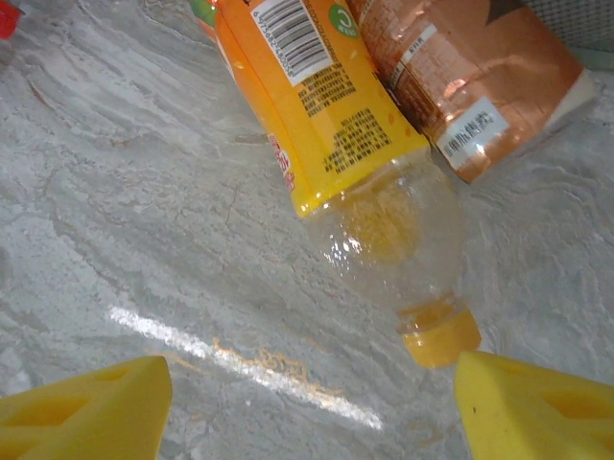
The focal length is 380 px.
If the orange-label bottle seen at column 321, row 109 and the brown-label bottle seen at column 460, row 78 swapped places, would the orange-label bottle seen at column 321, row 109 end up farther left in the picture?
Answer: no
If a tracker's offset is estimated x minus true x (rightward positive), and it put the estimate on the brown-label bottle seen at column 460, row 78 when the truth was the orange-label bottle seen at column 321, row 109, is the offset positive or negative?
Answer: positive
